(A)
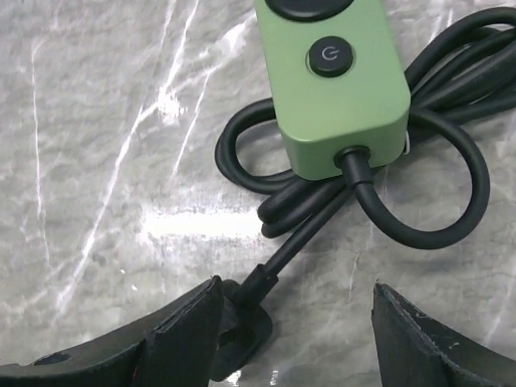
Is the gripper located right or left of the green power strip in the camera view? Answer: left
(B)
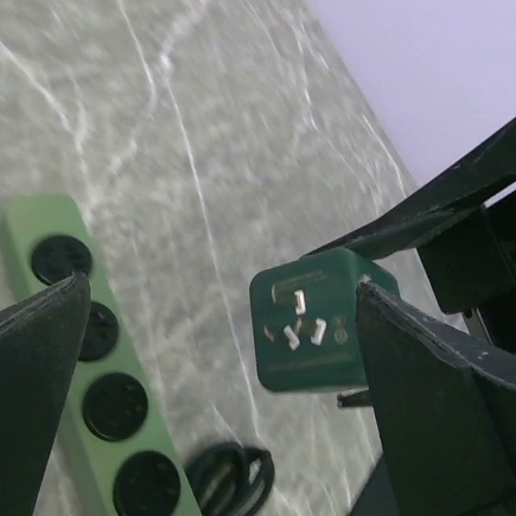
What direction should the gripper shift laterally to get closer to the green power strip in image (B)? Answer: left
